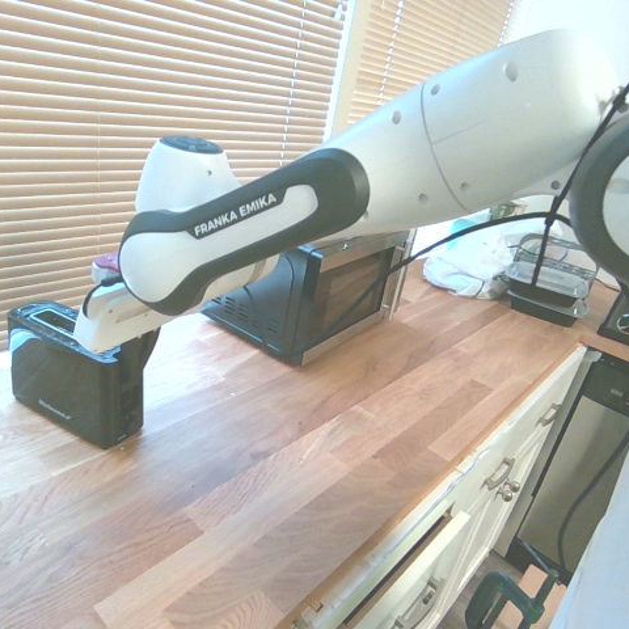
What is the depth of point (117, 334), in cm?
63.0
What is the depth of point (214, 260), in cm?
44.4
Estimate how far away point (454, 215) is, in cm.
41.4
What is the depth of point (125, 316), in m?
0.626
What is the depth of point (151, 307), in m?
0.493
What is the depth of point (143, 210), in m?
0.572
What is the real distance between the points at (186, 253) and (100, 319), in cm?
19.2
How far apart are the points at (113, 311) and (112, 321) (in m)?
0.017
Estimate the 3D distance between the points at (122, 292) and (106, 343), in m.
0.067
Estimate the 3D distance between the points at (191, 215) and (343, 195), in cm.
13.7
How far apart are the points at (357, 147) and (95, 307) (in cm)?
35.2
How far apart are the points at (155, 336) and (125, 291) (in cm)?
12.1
